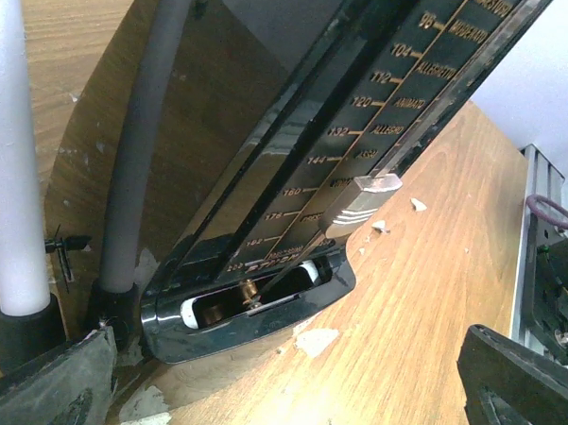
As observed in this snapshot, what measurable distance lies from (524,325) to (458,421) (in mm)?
141

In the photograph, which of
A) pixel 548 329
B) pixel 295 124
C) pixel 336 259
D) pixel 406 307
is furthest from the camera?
pixel 548 329

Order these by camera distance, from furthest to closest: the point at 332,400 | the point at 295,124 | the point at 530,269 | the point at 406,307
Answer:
the point at 530,269
the point at 406,307
the point at 332,400
the point at 295,124

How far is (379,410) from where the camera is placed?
19.4 centimetres

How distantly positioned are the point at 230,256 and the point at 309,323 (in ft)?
0.396

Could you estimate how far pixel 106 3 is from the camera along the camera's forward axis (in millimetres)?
241

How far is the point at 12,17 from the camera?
87 millimetres

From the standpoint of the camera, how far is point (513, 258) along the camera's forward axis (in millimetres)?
367

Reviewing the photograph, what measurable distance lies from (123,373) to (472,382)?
89mm

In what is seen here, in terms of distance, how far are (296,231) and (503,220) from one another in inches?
15.03

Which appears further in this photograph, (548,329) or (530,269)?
(530,269)

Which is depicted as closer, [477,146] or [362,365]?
[362,365]

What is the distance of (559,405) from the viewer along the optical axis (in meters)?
0.060

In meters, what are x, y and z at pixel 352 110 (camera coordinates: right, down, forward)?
(0.012, -0.018, 0.067)

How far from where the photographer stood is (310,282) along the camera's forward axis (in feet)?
0.421

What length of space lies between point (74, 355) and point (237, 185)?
0.164 feet

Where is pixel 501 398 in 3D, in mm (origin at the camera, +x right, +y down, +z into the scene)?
(46, 39, 76)

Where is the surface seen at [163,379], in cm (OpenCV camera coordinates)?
(-3.3, 4.5, 9.9)

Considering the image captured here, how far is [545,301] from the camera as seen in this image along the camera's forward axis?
13.22 inches

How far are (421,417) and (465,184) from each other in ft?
0.863

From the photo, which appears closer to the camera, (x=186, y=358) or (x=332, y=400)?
(x=186, y=358)

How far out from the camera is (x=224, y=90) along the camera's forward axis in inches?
2.77

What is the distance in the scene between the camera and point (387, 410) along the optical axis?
0.196 m
